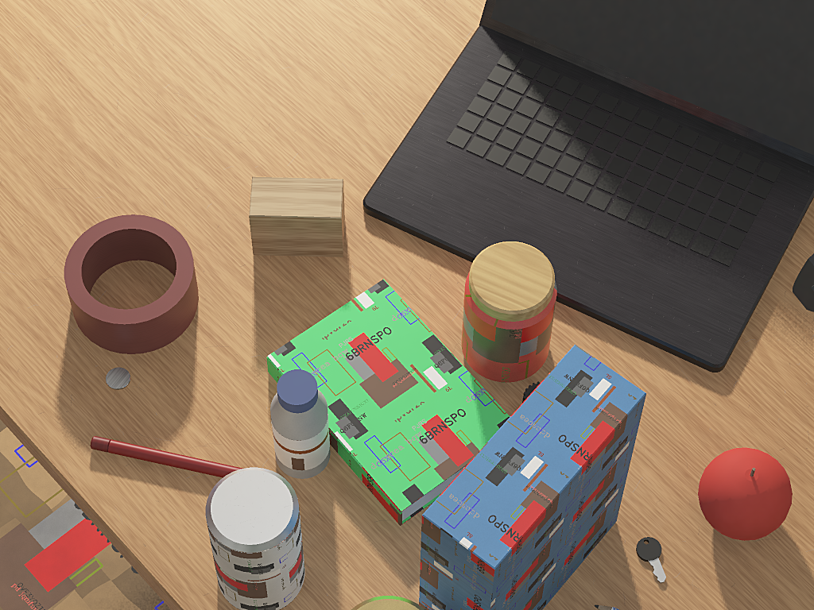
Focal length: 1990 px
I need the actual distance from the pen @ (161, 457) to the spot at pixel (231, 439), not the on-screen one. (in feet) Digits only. 0.2
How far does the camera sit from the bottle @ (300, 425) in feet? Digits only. 4.8
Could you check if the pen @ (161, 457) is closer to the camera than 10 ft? yes
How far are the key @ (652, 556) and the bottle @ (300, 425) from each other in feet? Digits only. 0.9
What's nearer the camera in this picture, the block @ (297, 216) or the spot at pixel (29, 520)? block @ (297, 216)
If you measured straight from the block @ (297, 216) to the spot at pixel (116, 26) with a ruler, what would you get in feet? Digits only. 1.0
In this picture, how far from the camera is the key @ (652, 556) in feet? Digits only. 5.0
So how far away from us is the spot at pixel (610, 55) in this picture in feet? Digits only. 5.6
